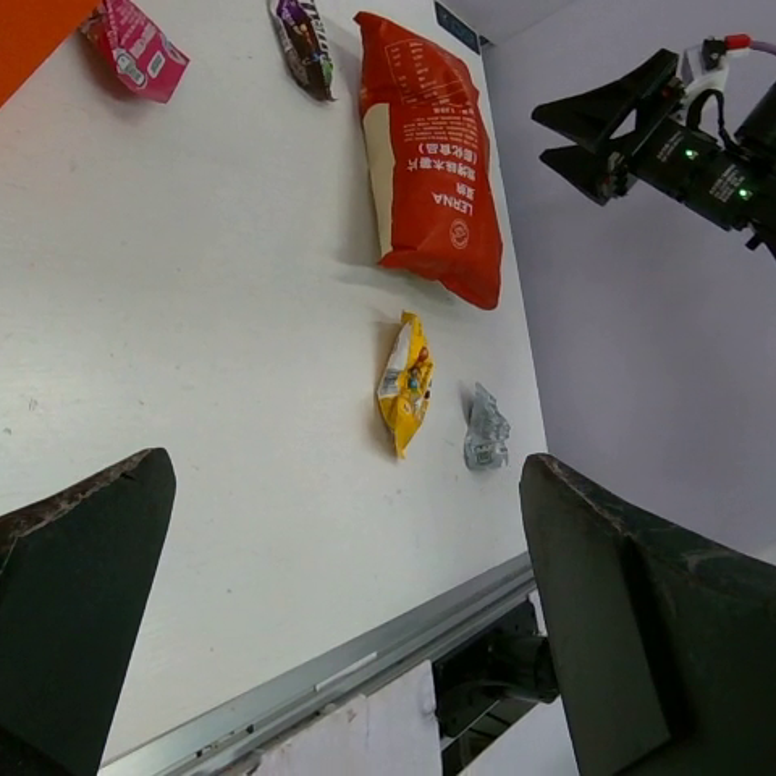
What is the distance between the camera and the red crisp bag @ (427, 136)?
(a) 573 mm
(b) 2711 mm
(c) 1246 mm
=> (a) 573 mm
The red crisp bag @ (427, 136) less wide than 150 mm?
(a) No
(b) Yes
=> (b) Yes
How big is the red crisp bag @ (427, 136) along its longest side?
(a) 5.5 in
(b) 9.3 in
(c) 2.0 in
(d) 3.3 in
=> (b) 9.3 in
